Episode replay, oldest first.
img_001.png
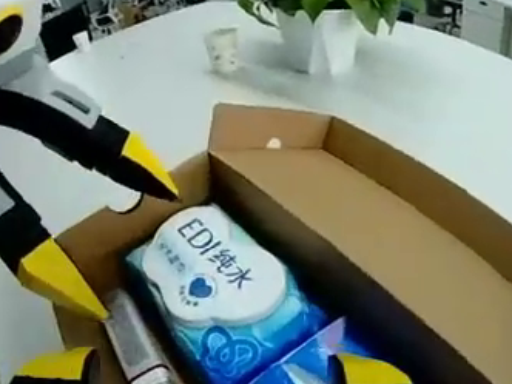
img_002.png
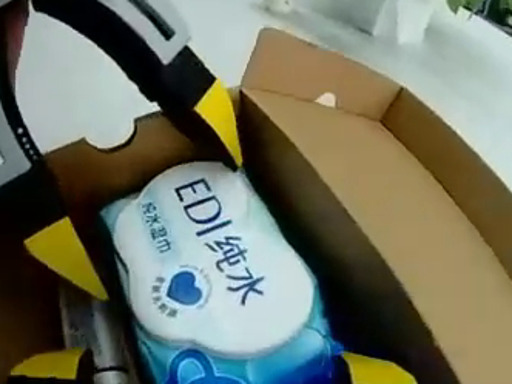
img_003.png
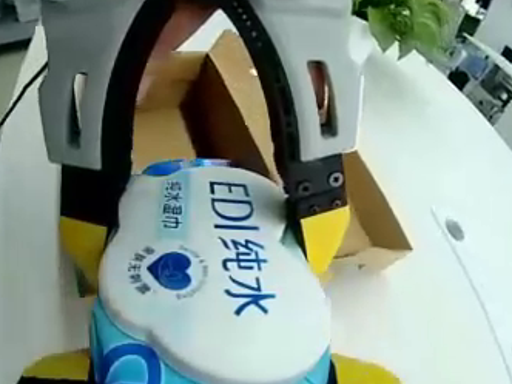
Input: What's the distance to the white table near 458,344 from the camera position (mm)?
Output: Depth: 309 mm.
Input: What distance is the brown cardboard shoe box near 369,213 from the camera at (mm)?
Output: About 352 mm from the camera.
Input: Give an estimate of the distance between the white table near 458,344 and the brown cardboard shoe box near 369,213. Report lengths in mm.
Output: About 205 mm apart.
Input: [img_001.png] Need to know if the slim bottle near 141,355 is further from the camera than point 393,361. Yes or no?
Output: yes
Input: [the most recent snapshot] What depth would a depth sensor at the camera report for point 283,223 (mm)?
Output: It's 126 mm away.
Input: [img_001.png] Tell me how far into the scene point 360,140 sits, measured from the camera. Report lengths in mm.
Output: About 321 mm.
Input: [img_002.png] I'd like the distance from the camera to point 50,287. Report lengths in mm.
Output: The depth is 157 mm.
